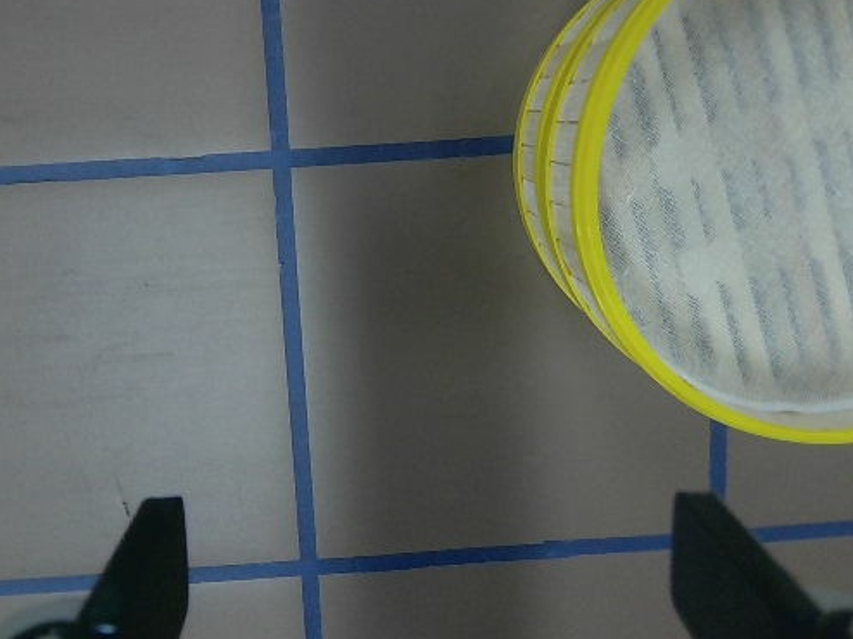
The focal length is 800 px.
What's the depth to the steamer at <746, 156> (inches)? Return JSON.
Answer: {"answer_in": 13.8}
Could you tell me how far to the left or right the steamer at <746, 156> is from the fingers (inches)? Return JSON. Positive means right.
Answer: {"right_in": 6.2}
